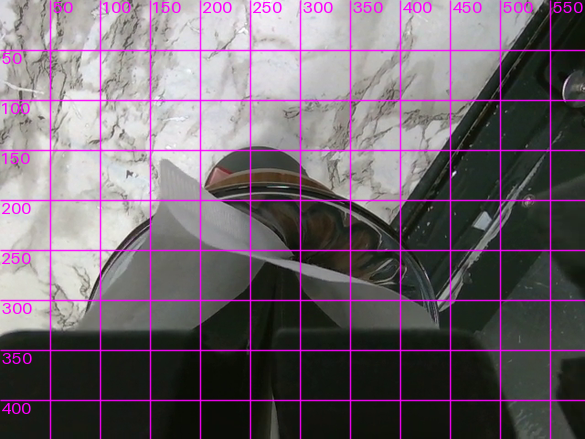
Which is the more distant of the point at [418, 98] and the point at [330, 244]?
point at [418, 98]
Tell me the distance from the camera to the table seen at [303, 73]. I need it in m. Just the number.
0.274
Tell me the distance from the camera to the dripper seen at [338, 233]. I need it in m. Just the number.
0.145
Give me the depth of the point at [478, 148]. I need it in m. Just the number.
0.306
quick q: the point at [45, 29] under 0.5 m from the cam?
yes
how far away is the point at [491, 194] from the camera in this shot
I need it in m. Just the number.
0.318
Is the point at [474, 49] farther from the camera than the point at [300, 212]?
yes
